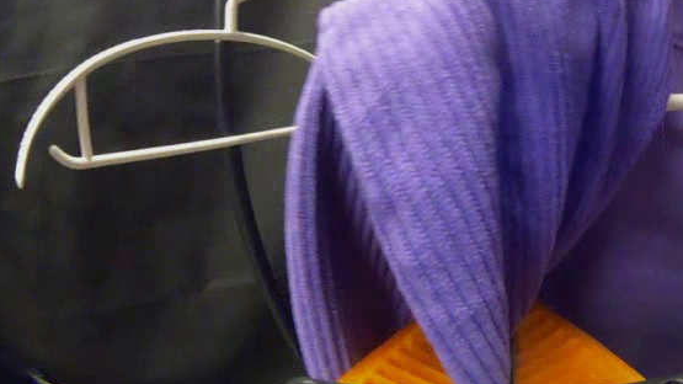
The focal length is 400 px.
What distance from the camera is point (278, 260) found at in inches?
23.51

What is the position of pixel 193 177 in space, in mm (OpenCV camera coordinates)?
(-211, -11, 533)

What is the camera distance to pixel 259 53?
0.54 meters

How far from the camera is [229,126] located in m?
0.32

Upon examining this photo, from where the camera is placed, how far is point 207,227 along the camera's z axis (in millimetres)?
553

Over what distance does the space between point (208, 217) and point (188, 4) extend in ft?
1.07

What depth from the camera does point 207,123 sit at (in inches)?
20.67

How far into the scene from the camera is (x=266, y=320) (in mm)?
609

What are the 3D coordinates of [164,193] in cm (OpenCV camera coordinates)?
(-25.2, 1.7, 51.6)

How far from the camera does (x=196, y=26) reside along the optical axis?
0.48 metres

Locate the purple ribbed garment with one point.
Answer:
(490, 153)

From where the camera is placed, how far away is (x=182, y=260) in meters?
0.54

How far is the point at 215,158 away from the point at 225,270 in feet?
0.60

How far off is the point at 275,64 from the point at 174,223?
0.972 feet
